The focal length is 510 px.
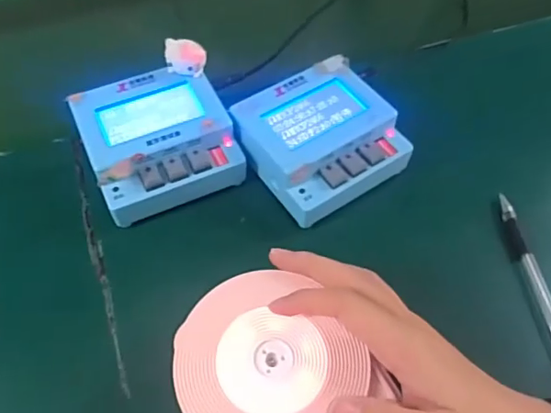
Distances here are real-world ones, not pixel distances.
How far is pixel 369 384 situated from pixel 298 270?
2.80 inches

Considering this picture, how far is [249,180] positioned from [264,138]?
1.85 inches

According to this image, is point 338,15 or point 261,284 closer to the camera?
point 261,284

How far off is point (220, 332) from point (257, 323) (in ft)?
0.067

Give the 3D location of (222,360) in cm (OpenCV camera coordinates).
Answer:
(-2.8, 8.2, 27.2)

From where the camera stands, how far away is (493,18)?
0.807 meters

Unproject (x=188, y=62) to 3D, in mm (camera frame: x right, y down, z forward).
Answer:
(-63, -105, 375)

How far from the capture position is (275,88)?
0.384 meters

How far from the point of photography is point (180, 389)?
0.262 metres

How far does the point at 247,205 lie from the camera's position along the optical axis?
0.380 metres

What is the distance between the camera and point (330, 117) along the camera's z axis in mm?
375

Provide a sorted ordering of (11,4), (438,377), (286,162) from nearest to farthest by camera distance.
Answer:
(438,377) → (286,162) → (11,4)

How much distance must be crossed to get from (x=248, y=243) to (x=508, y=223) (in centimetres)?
18.9

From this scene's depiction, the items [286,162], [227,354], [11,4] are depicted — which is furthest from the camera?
[11,4]

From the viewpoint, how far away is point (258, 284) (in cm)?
29.0

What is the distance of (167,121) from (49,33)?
33.3cm

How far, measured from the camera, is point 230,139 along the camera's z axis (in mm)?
377

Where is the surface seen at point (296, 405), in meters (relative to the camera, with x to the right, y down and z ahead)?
(0.011, 0.101, 0.261)

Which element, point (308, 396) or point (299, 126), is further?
point (299, 126)

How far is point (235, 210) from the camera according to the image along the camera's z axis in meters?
0.379

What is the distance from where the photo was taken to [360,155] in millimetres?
369

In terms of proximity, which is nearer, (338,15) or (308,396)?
(308,396)
